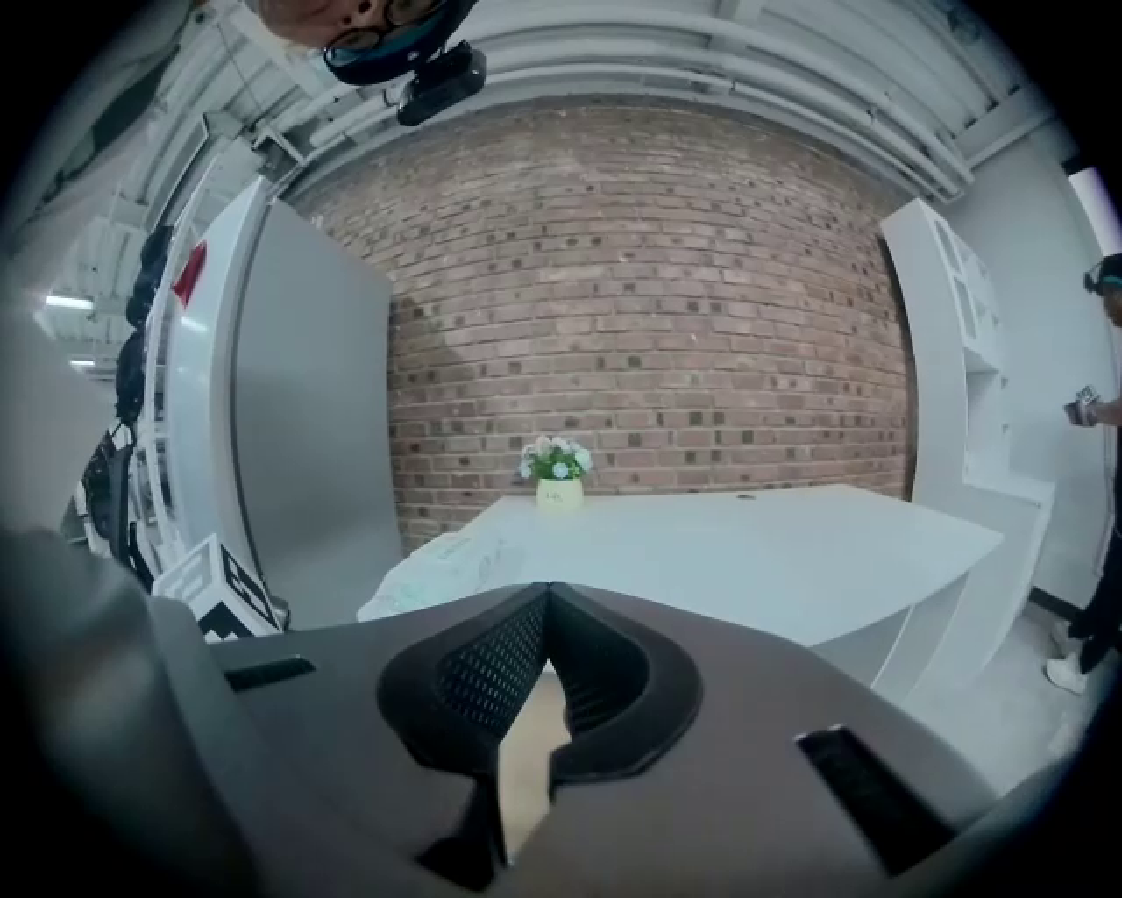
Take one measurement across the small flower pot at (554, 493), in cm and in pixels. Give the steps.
Real span ~ 11.7 cm
Edge pixels: (537, 495), (582, 495)
Span in the image = 582 - 537 = 45 px
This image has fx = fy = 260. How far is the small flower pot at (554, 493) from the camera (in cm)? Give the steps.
Distance = focal length * real span / span in the image = 260 * 11.7 / 45 = 67.6 cm
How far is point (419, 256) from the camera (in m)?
0.764
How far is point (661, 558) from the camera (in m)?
0.392
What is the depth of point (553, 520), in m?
0.594
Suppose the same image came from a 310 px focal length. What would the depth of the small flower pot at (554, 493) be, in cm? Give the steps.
Distance = focal length * real span / span in the image = 310 * 11.7 / 45 = 80.6 cm
